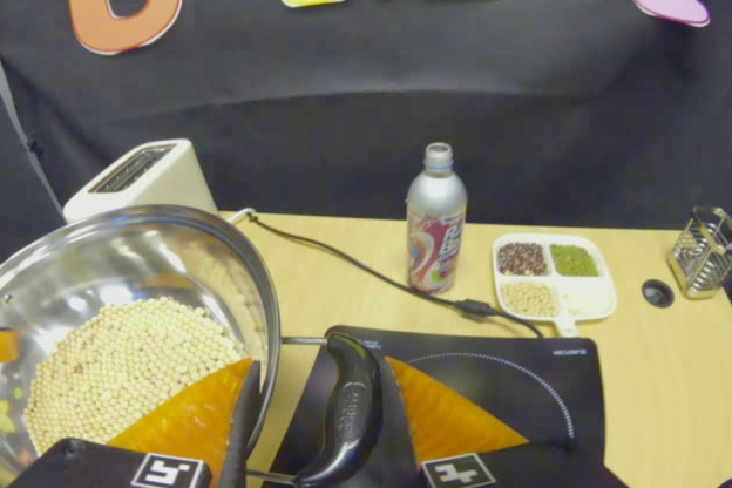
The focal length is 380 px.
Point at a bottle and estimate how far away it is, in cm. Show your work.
Position in the image: (435, 222)
Edge pixels: (407, 218), (465, 218)
Span in the image = 465 - 407 = 58 px
True span ≈ 6.2 cm
Distance from the camera = focal length · true span / span in the image = 380 · 6.2 / 58 = 40.6 cm
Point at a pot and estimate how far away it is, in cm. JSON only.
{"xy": [85, 269], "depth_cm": 28.7}
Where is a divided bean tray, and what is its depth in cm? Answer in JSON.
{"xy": [551, 271], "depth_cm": 40.7}
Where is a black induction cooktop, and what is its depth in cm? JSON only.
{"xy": [495, 386], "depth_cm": 26.7}
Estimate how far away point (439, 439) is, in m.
0.082
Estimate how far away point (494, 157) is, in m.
0.586
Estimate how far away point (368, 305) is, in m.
0.441
